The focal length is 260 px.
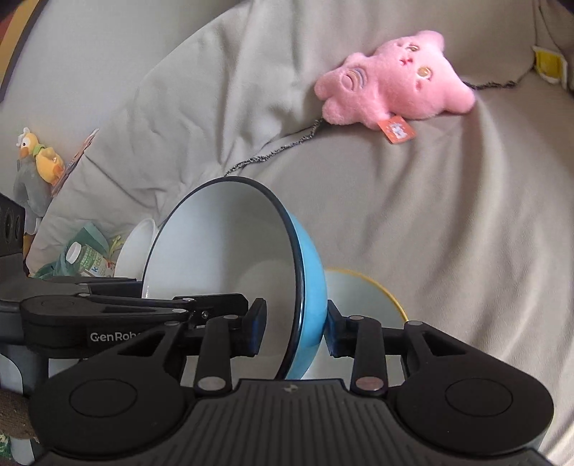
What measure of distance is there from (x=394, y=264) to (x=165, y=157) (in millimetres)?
513

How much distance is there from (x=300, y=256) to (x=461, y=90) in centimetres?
36.8

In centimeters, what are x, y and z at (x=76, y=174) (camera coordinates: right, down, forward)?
(-60.6, -19.0, 55.8)

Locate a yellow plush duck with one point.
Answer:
(39, 153)

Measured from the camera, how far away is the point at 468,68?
1.034ft

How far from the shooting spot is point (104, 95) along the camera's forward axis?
58.6 centimetres

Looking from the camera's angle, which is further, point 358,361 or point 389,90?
point 389,90

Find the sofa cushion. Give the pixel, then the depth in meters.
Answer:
(448, 200), 0.254 meters

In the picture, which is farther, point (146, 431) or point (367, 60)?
point (367, 60)

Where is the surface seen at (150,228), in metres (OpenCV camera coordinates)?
(-0.260, -0.024, 0.449)

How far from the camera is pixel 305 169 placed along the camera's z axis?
15.95 inches

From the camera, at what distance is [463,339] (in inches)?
7.32

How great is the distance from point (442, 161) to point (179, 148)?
49.1cm

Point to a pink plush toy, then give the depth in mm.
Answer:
[394,79], 303 mm

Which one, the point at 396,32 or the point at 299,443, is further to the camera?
the point at 396,32

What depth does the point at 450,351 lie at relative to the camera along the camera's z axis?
0.067 meters

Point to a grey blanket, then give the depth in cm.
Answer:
(179,89), 41.1 cm

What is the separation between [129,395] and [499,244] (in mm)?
287

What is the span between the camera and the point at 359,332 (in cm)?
8.5

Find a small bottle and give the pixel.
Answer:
(85, 259)

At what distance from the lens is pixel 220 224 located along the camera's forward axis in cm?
15.0

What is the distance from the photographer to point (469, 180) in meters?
0.247
